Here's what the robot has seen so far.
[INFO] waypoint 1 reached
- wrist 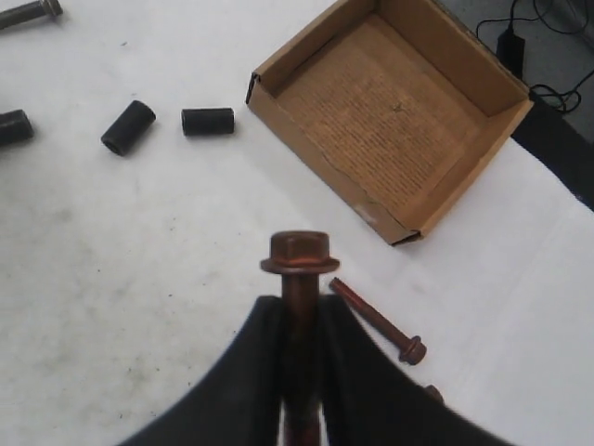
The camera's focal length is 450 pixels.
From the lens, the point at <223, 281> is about 29 cm away.
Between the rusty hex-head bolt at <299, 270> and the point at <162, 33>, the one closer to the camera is the rusty hex-head bolt at <299, 270>.
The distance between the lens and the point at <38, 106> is 29 cm.
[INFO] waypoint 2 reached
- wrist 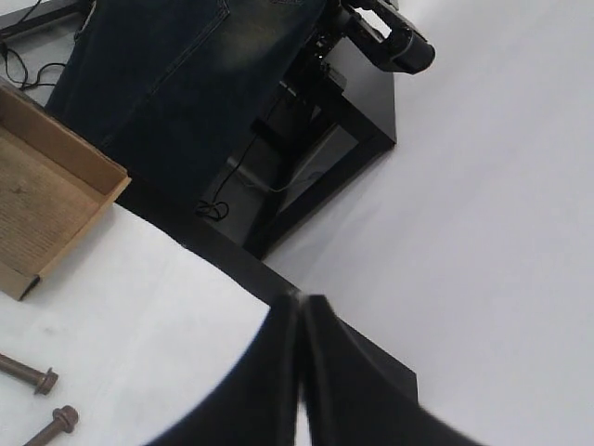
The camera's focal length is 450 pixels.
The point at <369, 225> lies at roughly 110 cm from the camera.
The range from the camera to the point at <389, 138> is 128 cm.
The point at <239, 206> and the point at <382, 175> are 76 cm apart.
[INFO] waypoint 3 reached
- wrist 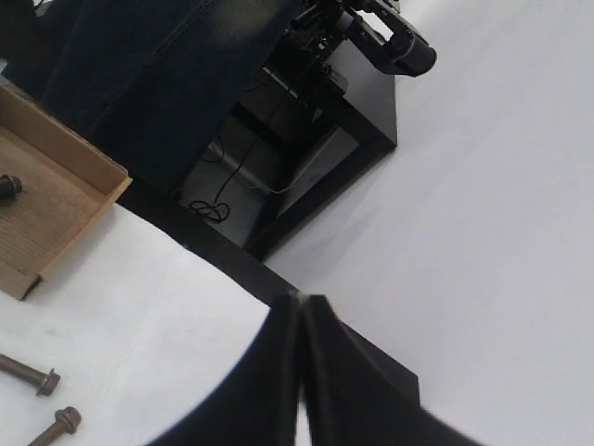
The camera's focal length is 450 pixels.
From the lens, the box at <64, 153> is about 46 cm away.
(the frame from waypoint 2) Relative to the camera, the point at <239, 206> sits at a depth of 183 cm.
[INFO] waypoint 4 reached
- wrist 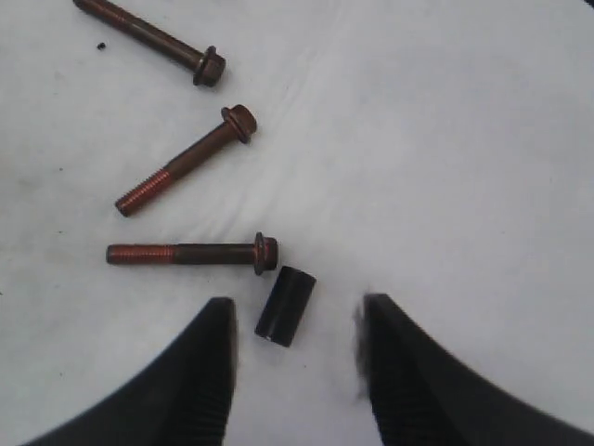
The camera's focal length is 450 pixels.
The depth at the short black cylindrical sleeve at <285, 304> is 21 cm.
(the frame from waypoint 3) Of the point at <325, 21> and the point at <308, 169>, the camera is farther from the point at <308, 169>.
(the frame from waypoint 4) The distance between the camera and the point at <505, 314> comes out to 26 cm.
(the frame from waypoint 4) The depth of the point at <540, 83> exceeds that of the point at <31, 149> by 9 cm.
